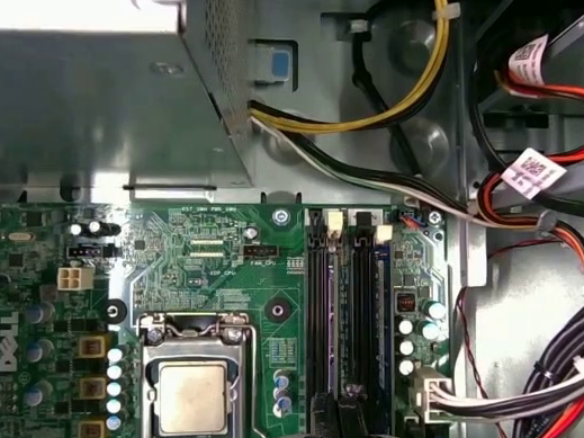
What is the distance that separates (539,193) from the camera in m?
0.146

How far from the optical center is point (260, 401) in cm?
20.2

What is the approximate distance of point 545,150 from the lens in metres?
0.220

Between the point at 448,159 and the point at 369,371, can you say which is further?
the point at 448,159

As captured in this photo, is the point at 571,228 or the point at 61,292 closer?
the point at 571,228

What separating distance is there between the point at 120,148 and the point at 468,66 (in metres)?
0.174

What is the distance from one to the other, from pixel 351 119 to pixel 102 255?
13.6 centimetres

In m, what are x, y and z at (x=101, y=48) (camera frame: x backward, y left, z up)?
(-0.075, 0.031, 0.028)

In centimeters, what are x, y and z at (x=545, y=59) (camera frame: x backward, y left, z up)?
(-16.0, -9.2, 5.8)

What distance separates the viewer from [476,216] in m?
0.198

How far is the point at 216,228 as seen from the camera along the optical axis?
0.689 ft

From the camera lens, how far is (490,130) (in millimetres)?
221

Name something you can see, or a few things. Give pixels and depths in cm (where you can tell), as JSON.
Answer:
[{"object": "small white latch clip", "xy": [333, 221], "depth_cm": 19.4}, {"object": "green motherboard", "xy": [210, 267], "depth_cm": 20.8}, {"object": "white cable plug", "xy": [437, 390]}, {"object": "square silver processor", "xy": [189, 396], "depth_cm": 19.7}]

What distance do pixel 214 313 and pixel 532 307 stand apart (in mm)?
162

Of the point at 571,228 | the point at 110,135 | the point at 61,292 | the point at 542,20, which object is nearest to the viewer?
the point at 110,135

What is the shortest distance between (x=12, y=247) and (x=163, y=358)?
0.087m

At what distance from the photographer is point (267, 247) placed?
205 millimetres

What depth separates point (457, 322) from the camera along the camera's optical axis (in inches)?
8.52
